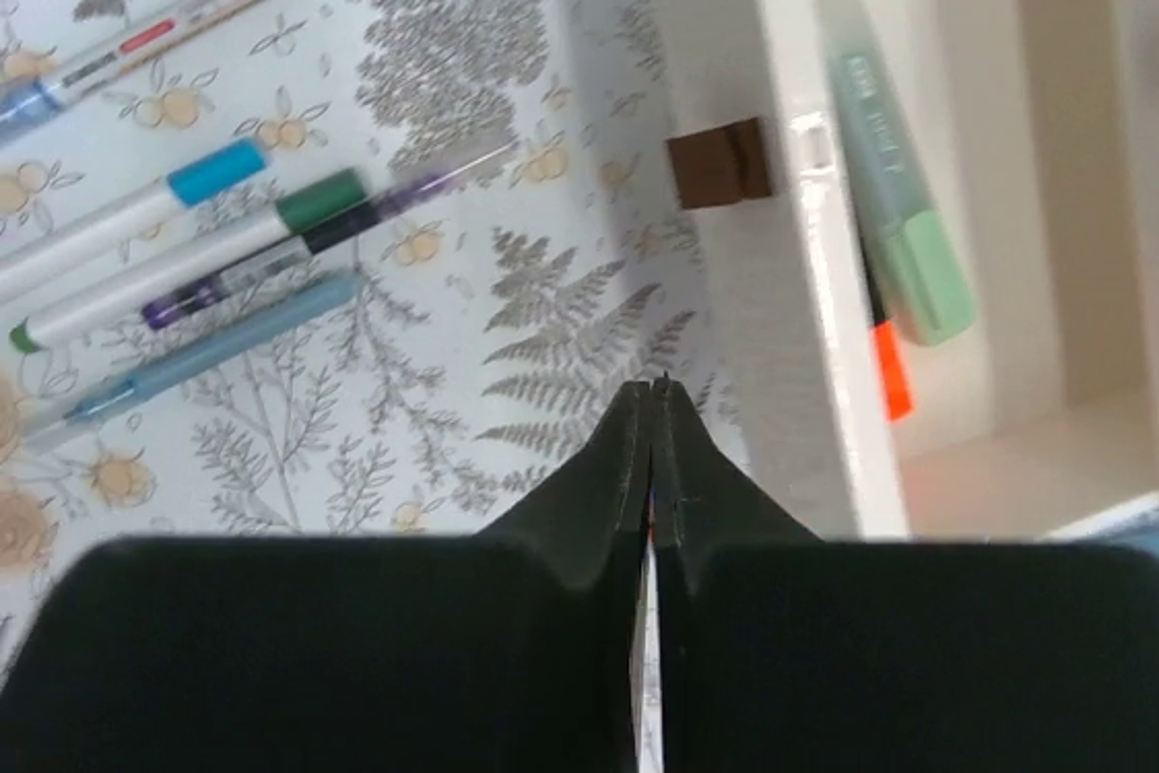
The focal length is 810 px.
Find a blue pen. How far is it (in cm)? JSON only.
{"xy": [333, 291], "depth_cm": 29.5}
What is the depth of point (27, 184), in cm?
26.8
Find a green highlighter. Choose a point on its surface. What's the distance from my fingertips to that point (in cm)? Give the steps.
Where the fingertips would meet: at (653, 399), depth ≈ 14.9 cm
Green highlighter: at (910, 250), depth ≈ 25.4 cm
Forward = object depth − fingertip depth = 25.4 − 14.9 = 10.5 cm
Right of the fingertips ≈ 8.0 cm
Down from the fingertips ≈ -3.3 cm
Total distance = √(forward² + right² + down²) = √(10.5² + 8.0² + (-3.3)²) = 13.6 cm
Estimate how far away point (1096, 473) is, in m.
0.246
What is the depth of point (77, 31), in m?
0.268
